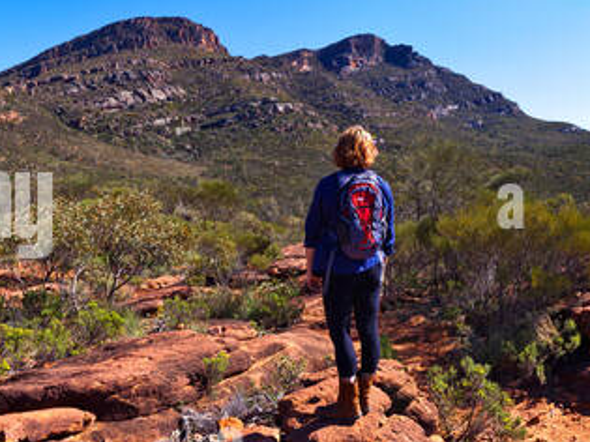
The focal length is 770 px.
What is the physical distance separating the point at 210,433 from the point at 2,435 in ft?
4.87

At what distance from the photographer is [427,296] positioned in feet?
43.6

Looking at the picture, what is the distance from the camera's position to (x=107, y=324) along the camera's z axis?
28.1 ft

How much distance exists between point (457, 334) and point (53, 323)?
15.4 feet

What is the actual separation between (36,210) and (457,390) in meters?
11.6

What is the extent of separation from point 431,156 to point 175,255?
41.5 ft

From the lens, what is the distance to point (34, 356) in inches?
289

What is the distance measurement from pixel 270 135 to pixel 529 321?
254 feet

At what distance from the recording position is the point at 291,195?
5372 cm

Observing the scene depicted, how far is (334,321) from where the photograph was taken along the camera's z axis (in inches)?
203

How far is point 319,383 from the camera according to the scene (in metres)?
6.61

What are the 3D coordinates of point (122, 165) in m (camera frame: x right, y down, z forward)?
(-14.20, -4.92, 65.14)

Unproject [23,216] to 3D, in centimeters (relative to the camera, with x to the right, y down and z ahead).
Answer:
(-571, -23, 1614)

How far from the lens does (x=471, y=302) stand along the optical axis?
11681 mm

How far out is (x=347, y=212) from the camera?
496 centimetres

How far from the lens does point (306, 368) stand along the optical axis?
7121mm

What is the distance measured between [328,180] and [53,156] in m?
62.2

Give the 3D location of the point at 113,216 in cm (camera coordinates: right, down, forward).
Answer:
(-288, -14, 1253)
